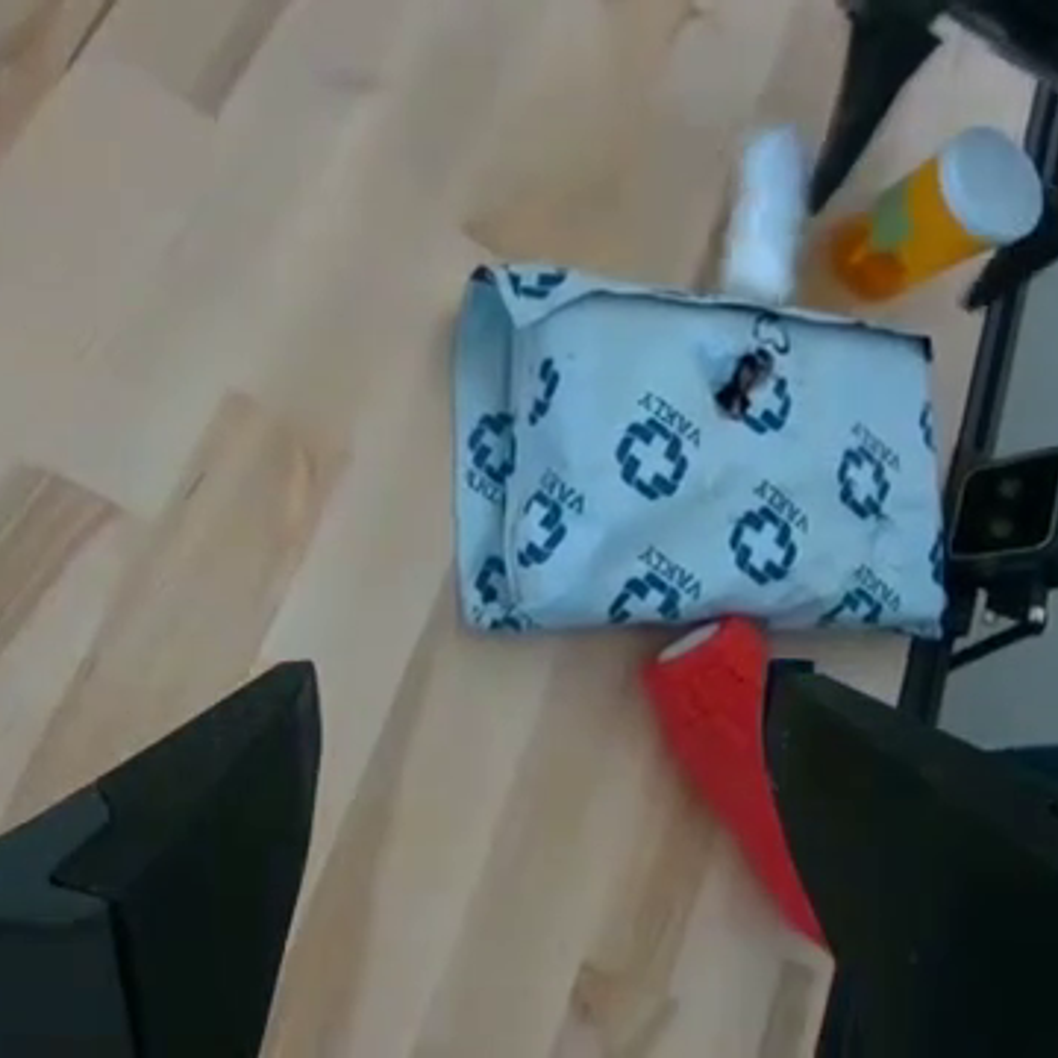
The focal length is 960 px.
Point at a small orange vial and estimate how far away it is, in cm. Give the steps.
Position in the image: (891, 239)
Opposite edges: (904, 177), (961, 262)
Size in the image = √((961 − 904)² + (262 − 177)²) = 102 px
Real size ≈ 4.2 cm
Distance from the camera = focal length × real size / size in the image = 960 × 4.2 / 102 = 39.5 cm
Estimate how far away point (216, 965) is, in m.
0.073
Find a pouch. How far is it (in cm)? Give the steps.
Position in the image: (703, 468)
Opposite edges: (698, 618), (703, 298)
Size in the image = √((703 − 698)² + (618 − 298)²) = 320 px
Real size ≈ 11.0 cm
Distance from the camera = focal length × real size / size in the image = 960 × 11.0 / 320 = 33.0 cm
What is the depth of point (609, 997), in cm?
32.6
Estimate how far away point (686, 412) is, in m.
0.317
